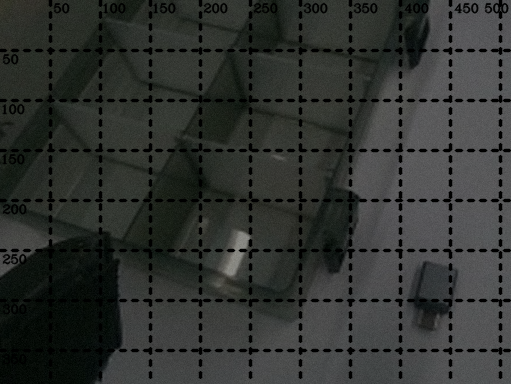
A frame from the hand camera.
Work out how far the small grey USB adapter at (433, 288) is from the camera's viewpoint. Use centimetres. I'd estimate 19.4 cm.
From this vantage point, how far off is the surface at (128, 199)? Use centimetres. Roughly 24.6 cm from the viewpoint.
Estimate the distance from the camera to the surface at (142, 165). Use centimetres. Approximately 24.9 cm.
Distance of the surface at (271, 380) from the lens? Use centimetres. 19.6 cm.
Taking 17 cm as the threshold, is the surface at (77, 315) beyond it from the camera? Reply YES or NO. NO.
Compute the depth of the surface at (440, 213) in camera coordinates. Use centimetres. Depth: 21.7 cm.
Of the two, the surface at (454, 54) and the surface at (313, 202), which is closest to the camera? The closer one is the surface at (313, 202).
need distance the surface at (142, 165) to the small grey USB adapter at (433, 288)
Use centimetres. Roughly 14.5 cm.
